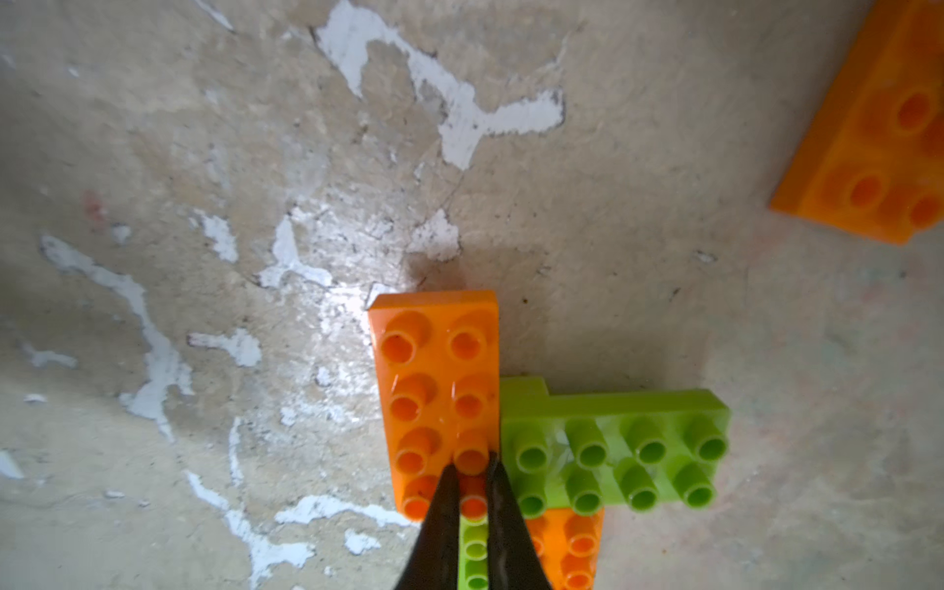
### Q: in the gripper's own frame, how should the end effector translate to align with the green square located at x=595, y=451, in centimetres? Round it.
3 right / 1 up

